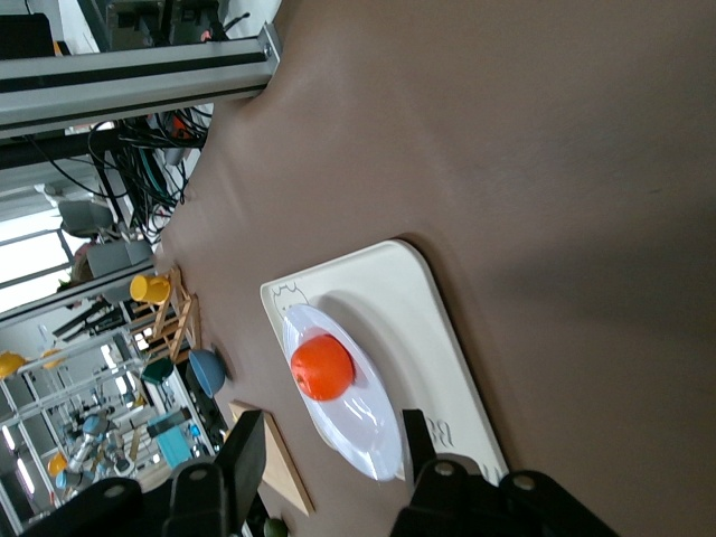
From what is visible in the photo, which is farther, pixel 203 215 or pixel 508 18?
pixel 203 215

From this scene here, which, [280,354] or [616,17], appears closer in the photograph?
[616,17]

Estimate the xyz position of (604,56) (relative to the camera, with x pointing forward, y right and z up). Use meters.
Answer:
(0.201, 0.114, 0.100)

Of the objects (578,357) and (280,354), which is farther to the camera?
(280,354)

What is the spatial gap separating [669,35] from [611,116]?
3.8cm

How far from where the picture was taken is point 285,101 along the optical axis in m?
0.434

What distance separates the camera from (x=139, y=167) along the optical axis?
0.958 metres

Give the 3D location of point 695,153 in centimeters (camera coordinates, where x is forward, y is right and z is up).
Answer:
(18.7, 14.6, 5.1)

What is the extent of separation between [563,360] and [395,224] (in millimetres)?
166

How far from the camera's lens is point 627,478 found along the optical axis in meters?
0.274

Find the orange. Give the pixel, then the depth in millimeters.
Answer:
(322, 367), 479 millimeters

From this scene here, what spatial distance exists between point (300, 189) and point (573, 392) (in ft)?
1.073

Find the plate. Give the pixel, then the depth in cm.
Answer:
(364, 431), 55.6 cm

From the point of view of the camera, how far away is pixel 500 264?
0.965ft

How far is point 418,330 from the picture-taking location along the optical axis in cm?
38.8

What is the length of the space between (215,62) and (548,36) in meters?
0.304

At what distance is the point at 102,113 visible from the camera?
35.5 centimetres

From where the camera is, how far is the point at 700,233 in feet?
0.643

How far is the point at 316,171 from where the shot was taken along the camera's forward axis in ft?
1.432
